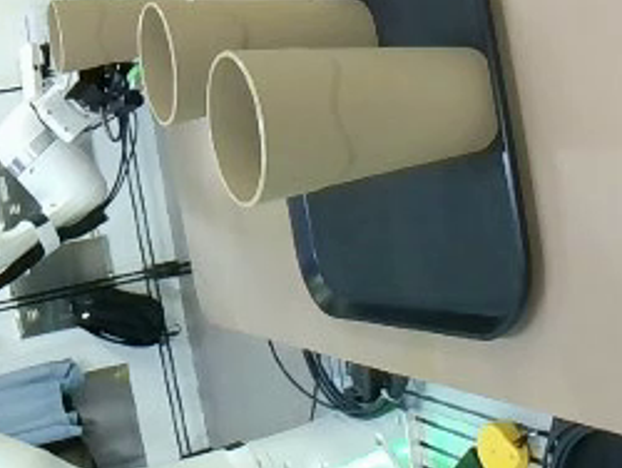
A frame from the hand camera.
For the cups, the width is 7.3 centimetres.
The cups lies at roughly 46.6 centimetres from the camera.
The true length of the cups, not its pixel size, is 16.7 centimetres.
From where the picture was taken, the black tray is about 60.6 centimetres away.
